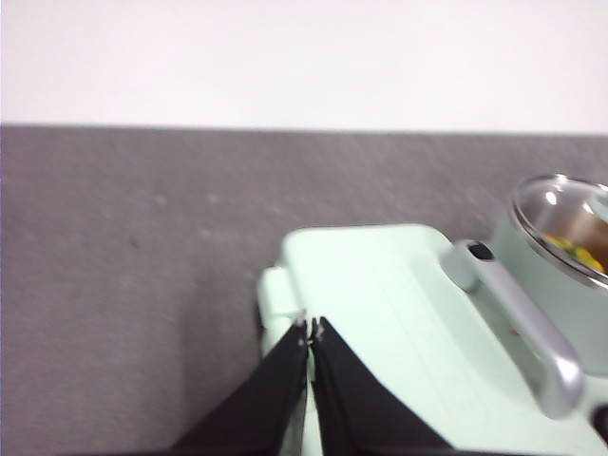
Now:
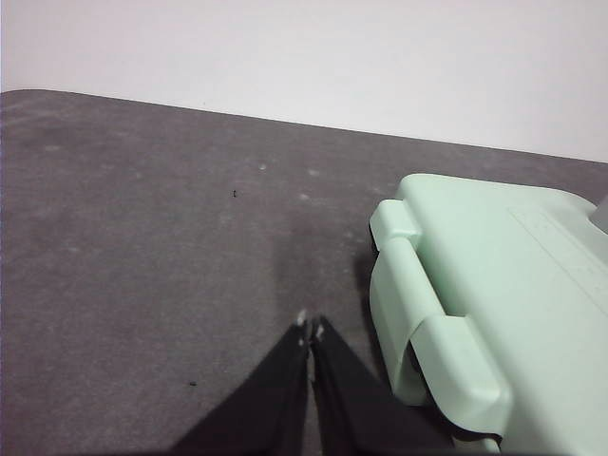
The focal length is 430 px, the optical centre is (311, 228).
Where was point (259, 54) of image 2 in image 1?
[142, 65]
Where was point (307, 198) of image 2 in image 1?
[208, 234]
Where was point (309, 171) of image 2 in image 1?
[209, 197]
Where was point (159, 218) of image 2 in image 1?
[59, 293]
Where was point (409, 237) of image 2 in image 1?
[289, 315]
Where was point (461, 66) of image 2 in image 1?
[349, 61]
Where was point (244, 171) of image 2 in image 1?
[142, 209]
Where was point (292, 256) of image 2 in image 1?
[195, 313]
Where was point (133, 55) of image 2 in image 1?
[1, 79]
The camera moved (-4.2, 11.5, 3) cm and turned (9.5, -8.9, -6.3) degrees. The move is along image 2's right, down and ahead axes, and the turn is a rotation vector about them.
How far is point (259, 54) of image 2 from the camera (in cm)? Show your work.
Same point in image 1: (142, 65)
Lens distortion: small
Without the rotation = (142, 65) rotated by (-9.5, 8.9, 6.3) degrees = (234, 135)
Parallax in y = 135 - 54 = 81 px
Pixels from centre = 135 - 228 = -93 px
Depth = (focal length * move down - pixels from centre * move ahead) / parallax = (430 * 11.5 - (-93) * 3) / 81 = (4945 - (-279)) / 81 = 5224 / 81 = 64.5 cm
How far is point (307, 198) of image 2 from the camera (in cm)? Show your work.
Same point in image 1: (208, 234)
Lens distortion: small
Without the rotation = (208, 234) rotated by (-9.5, 8.9, 6.3) degrees = (272, 297)
Parallax in y = 297 - 198 = 99 px
Pixels from centre = 297 - 228 = 69 px
Depth = (focal length * move down - pixels from centre * move ahead) / parallax = (430 * 11.5 - 69 * 3) / 99 = (4945 - 207) / 99 = 4738 / 99 = 47.9 cm
